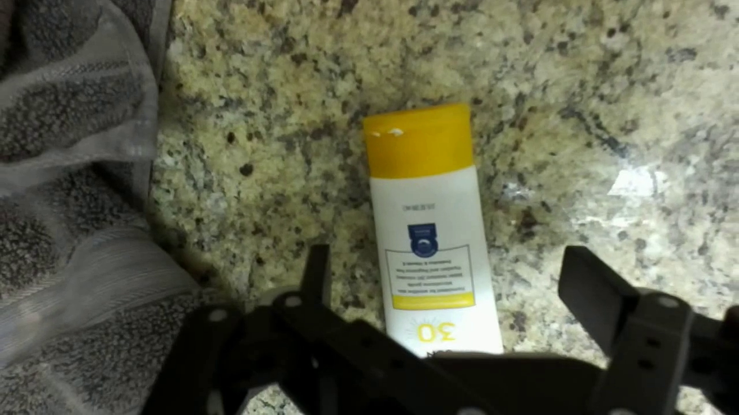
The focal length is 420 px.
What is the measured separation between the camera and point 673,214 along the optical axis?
0.18 meters

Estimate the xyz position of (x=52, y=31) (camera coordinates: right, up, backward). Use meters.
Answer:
(-0.131, 0.073, -0.175)

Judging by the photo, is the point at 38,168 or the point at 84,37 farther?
the point at 84,37

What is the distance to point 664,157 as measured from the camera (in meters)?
0.18

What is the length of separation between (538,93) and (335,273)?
123mm

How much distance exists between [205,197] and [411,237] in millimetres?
109

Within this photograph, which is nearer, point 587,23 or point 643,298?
point 643,298

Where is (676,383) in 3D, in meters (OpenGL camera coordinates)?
(0.058, -0.033, -0.080)

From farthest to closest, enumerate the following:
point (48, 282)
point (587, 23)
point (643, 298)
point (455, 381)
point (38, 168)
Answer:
1. point (48, 282)
2. point (587, 23)
3. point (38, 168)
4. point (643, 298)
5. point (455, 381)

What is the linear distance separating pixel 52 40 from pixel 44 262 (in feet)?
0.33

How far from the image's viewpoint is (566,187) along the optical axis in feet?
0.61

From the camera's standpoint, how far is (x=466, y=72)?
0.598 ft

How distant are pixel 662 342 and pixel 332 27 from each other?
0.543 ft

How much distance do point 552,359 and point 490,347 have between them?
98mm

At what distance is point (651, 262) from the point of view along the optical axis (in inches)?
7.30

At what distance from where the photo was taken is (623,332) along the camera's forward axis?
0.10 m

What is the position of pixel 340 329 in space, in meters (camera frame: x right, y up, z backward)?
(-0.007, -0.027, -0.096)

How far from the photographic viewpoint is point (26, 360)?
18.6 centimetres

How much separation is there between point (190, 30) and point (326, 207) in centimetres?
10.3

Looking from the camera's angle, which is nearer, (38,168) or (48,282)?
(38,168)

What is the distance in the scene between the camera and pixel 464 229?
0.558 feet

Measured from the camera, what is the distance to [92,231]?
184 mm

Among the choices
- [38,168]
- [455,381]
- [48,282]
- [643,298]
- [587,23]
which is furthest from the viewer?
[48,282]
